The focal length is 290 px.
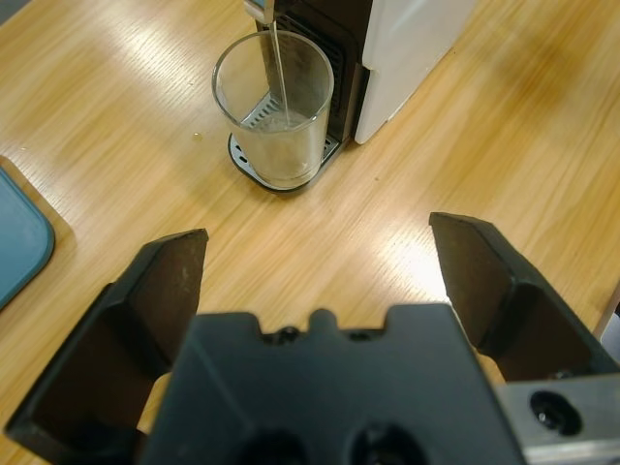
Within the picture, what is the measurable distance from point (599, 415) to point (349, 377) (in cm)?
4.1

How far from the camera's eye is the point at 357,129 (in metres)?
0.251

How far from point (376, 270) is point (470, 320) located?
0.557 ft

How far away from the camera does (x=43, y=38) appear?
0.979 feet

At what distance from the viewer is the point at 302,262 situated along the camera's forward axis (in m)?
0.260

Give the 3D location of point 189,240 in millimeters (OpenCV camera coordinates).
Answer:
(-47, -4, 106)

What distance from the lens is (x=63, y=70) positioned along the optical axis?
291 mm

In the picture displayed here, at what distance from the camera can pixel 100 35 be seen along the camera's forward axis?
0.301 m

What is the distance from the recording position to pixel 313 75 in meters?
0.195

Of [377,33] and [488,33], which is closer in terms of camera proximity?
[377,33]

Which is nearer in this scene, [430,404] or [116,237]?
[430,404]

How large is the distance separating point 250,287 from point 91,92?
259mm

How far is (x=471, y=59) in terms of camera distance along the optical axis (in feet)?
1.014

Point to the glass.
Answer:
(273, 106)

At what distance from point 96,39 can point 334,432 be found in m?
0.435

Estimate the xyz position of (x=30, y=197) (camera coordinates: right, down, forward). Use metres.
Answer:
(-0.268, -0.051, 0.263)

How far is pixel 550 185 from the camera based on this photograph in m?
0.282

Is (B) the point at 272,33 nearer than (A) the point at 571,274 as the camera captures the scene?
Yes
